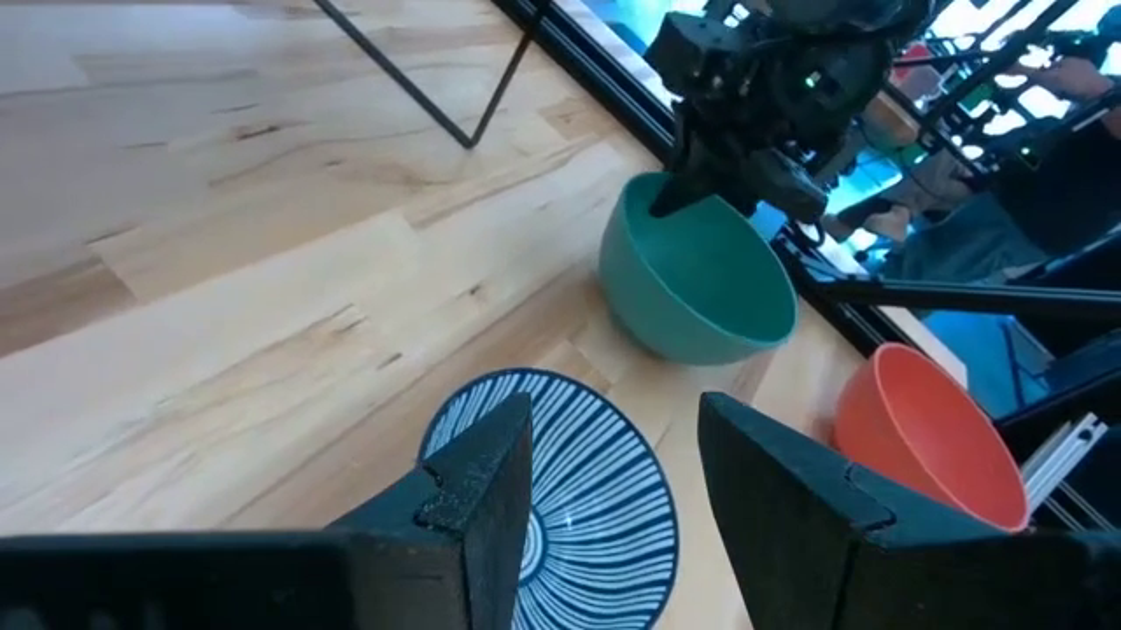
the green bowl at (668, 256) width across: 14.9 cm
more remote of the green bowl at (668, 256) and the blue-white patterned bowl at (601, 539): The green bowl
